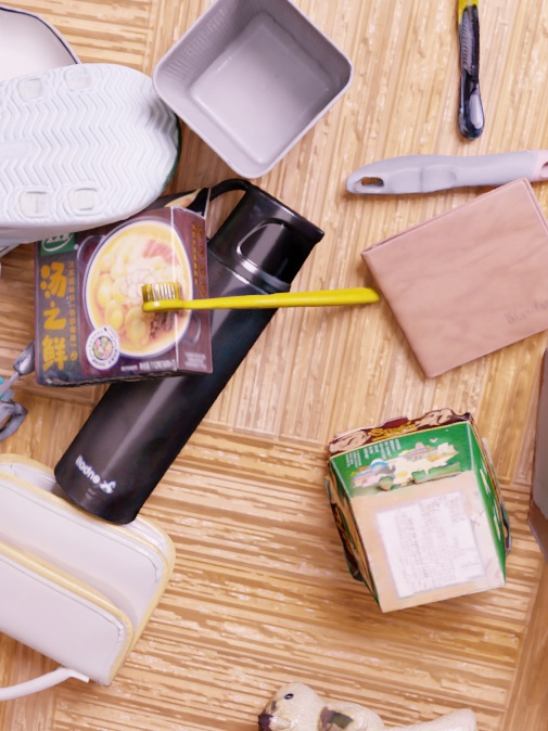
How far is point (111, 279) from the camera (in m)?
0.623
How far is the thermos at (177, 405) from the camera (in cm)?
68.5
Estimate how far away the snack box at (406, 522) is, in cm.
65.6
